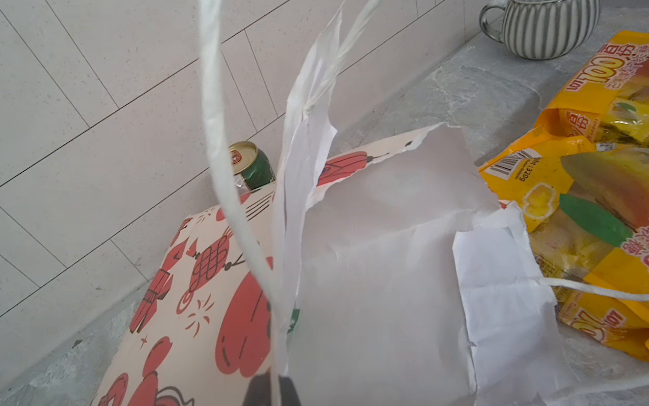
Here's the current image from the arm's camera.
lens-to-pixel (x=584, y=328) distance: 29.9 centimeters
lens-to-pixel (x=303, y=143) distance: 11.2 centimeters
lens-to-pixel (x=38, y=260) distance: 37.6 centimeters
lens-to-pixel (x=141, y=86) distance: 37.0 centimeters
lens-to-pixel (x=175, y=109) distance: 40.5 centimeters
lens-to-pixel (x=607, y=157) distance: 33.4 centimeters
